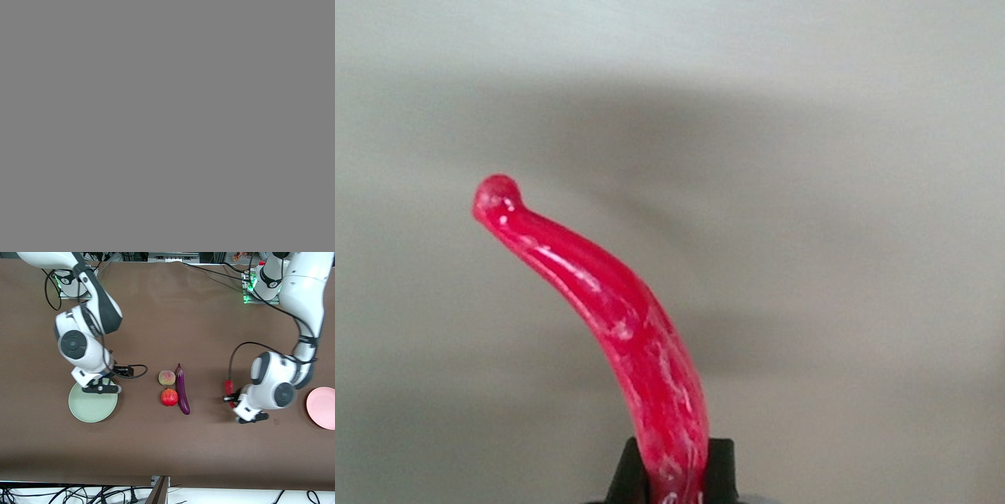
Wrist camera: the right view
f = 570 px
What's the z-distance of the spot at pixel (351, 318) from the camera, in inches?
9.3 inches.

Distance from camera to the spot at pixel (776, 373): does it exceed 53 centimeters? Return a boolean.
False

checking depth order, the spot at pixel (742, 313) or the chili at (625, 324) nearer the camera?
The chili at (625, 324).

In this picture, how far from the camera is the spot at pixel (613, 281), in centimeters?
14.5 centimeters.

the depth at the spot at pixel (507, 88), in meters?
0.212 meters.

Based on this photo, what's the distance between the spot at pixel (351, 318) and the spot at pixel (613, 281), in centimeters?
14.6 centimeters.

